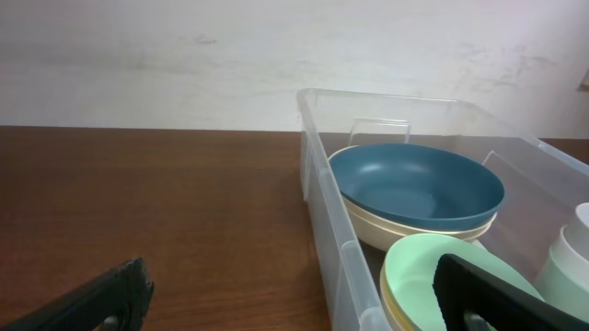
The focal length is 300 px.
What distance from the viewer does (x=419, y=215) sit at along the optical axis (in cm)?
38.5

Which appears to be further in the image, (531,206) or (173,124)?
(173,124)

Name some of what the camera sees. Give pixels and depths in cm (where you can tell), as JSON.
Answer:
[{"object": "mint bowl", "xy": [415, 270], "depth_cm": 27.7}, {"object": "container", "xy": [324, 202]}, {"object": "blue bowl", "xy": [415, 184], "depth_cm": 43.3}]

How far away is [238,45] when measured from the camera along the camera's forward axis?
1.797ft

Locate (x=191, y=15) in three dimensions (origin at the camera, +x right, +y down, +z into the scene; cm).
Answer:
(-18.0, -26.0, 51.1)

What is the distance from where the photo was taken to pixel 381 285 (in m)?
0.24

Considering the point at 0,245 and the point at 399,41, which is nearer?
the point at 0,245

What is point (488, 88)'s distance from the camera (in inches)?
26.99

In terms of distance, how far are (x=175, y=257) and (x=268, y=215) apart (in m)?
0.12

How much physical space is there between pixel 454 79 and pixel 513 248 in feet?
1.38

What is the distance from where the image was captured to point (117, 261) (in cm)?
30.0

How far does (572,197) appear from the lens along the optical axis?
0.30 m

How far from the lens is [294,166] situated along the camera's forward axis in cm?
50.4

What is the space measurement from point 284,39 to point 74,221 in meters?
0.44

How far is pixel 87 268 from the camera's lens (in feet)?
0.95

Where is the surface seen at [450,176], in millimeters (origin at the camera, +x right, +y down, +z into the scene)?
(213, 15, 411)

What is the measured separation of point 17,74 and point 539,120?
1122 mm

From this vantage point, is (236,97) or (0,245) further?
(236,97)
